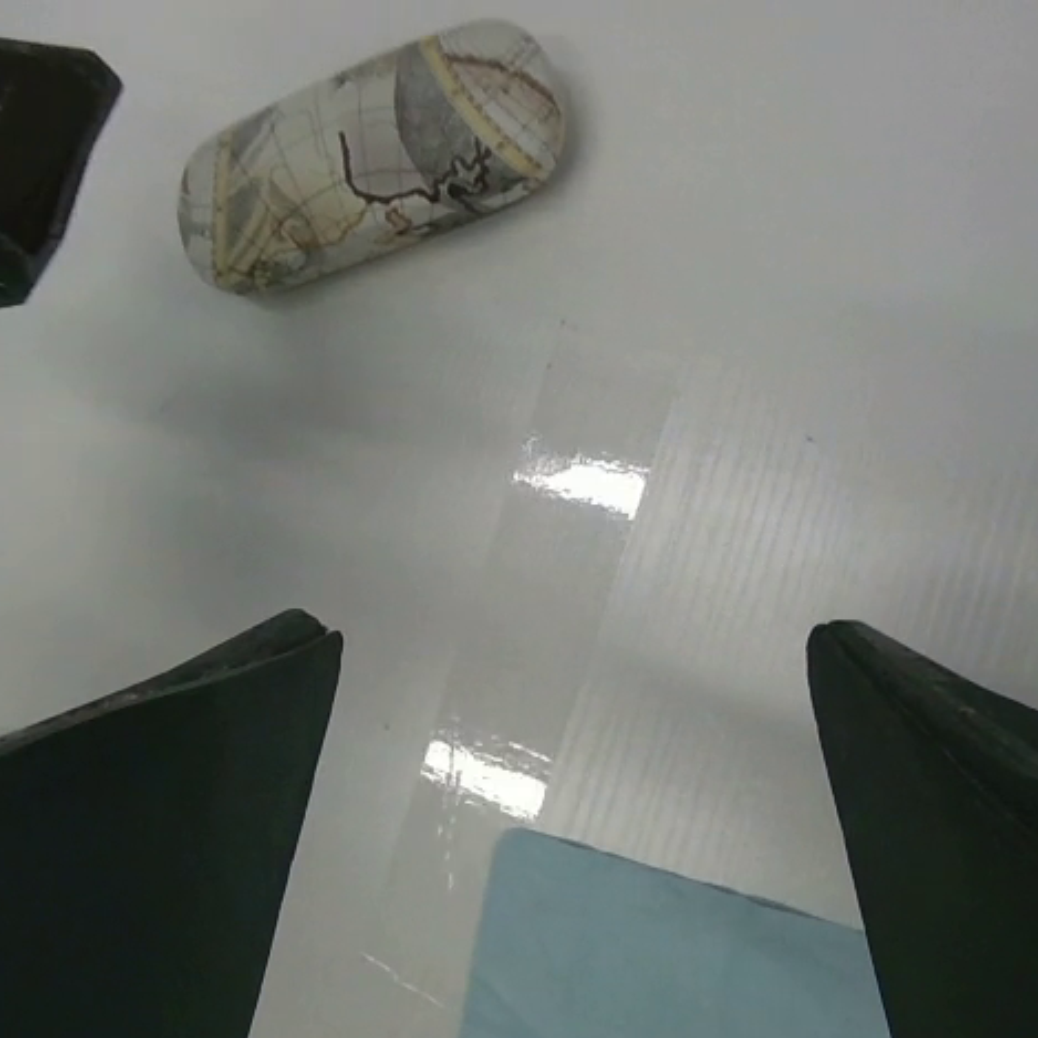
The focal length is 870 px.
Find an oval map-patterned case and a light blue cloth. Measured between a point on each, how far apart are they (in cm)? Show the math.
Oval map-patterned case: pixel (419, 142), depth ≈ 29.4 cm
Light blue cloth: pixel (611, 961), depth ≈ 28.4 cm
Gap in the image plane ≈ 28.1 cm
Depth gap = 29.4 - 28.4 = 1.0 cm
Total distance = sqrt(gap in the image plane^2 + depth gap^2) = sqrt(28.1^2 + 1.0^2) = 28.1 cm
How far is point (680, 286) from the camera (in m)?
0.30
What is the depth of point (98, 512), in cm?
37.3
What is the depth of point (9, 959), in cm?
6.6
